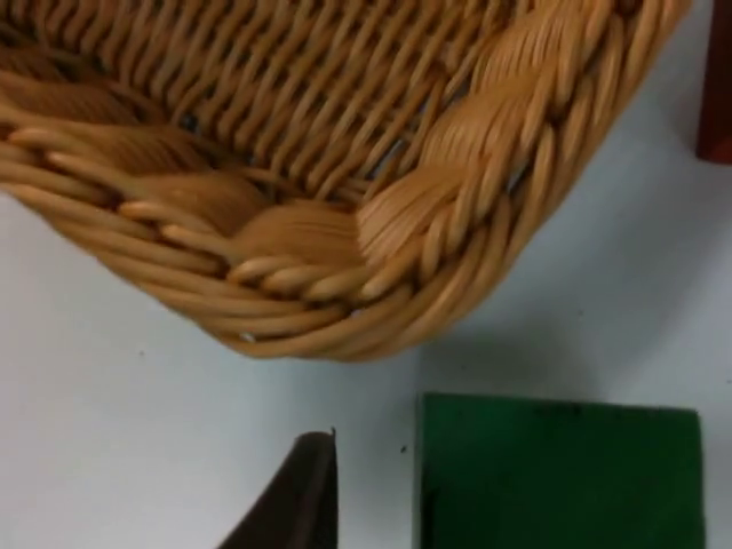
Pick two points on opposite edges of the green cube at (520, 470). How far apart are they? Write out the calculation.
Physical size ≈ 4.9 cm
Edge pixels: (416, 470), (702, 470)
Size in the image = 702 − 416 = 286 px
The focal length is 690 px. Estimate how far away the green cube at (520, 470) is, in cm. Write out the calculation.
Distance from the camera = focal length × physical size / size in the image = 690 × 4.9 / 286 = 11.8 cm
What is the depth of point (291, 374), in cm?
17.5
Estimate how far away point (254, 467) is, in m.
0.17
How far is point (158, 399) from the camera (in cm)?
17.5
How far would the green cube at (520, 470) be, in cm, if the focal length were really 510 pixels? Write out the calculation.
Distance from the camera = focal length × physical size / size in the image = 510 × 4.9 / 286 = 8.7 cm
